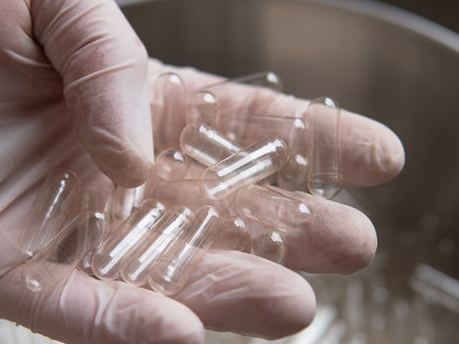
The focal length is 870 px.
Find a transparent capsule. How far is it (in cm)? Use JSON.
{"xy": [323, 148], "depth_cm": 18.5}
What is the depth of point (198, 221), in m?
0.179
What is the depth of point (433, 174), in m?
0.229
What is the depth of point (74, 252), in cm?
17.5
